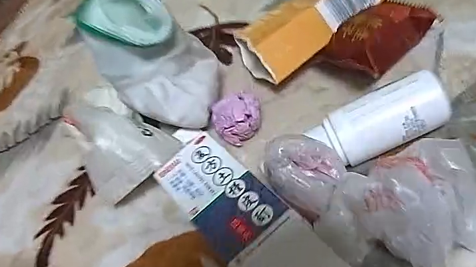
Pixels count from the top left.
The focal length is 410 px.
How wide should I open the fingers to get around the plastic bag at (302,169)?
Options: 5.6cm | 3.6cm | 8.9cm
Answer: 3.6cm
